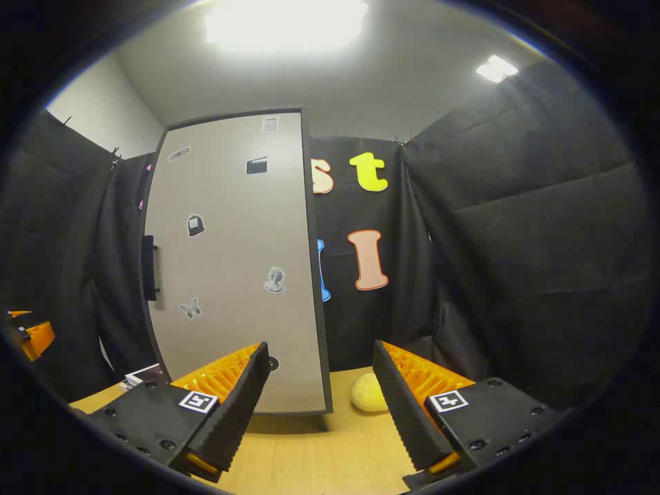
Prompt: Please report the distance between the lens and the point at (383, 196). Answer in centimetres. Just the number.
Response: 116.5

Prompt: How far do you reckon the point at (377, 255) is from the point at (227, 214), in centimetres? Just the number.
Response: 78.8

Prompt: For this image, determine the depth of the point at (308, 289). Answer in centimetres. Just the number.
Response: 47.5

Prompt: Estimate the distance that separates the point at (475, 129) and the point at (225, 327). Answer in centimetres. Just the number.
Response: 119.3

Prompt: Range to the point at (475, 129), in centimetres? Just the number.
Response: 66.5

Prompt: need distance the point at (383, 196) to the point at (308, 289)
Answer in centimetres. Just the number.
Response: 87.9

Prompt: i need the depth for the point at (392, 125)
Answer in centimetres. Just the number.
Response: 132.5

